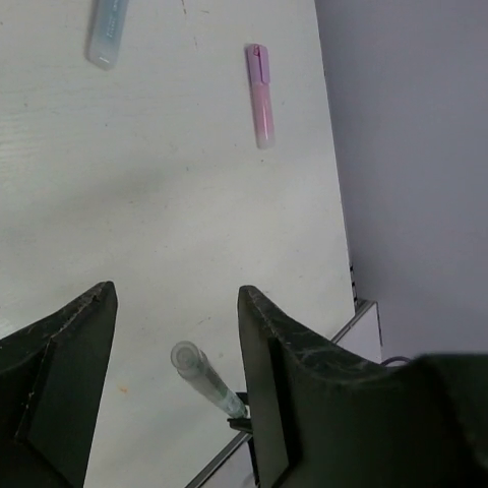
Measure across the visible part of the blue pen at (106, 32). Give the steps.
Actual size: about 2.3 cm
Edge pixels: (93, 30), (121, 36)
Apparent size = sqrt((121 - 93)^2 + (36 - 30)^2) = 29 px
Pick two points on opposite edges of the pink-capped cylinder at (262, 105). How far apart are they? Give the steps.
Actual size: about 11.8 cm
Edge pixels: (256, 43), (267, 148)
Apparent size = sqrt((267 - 256)^2 + (148 - 43)^2) = 106 px
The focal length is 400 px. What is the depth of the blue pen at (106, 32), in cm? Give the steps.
Distance = focal length * actual size / apparent size = 400 * 2.3 / 29 = 31.7 cm
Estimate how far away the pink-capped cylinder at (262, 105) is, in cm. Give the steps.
Distance = focal length * actual size / apparent size = 400 * 11.8 / 106 = 44.5 cm
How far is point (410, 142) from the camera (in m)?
0.59
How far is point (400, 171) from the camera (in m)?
0.62
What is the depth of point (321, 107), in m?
0.58
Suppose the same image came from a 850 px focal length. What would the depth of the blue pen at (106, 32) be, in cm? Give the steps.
Distance = focal length * actual size / apparent size = 850 * 2.3 / 29 = 67.4 cm
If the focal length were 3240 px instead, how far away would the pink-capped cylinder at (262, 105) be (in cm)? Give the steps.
Distance = focal length * actual size / apparent size = 3240 * 11.8 / 106 = 360.7 cm
